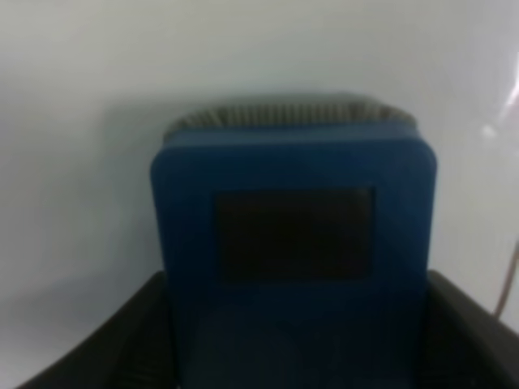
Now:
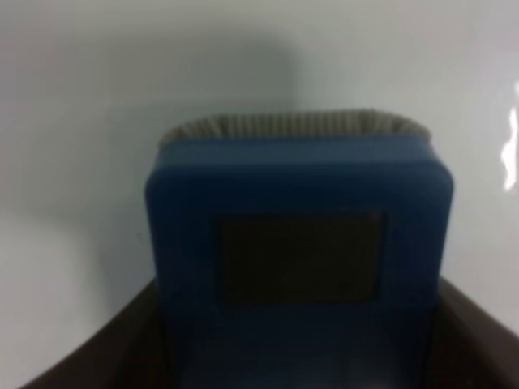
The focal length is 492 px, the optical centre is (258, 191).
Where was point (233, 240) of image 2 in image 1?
moved
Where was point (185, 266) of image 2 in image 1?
moved
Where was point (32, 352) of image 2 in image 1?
out of view
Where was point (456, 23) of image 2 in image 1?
out of view
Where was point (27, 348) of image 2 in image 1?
out of view
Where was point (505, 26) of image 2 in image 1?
out of view
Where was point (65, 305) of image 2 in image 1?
out of view
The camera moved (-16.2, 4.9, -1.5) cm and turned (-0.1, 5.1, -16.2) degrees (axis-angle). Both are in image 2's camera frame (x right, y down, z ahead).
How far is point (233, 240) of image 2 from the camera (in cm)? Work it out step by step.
Same point in image 1: it moved, so can't triangulate
Estimated depth ≈ 9.4 cm
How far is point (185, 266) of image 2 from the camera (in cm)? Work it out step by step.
Same point in image 1: it moved, so can't triangulate
Estimated depth ≈ 9.7 cm
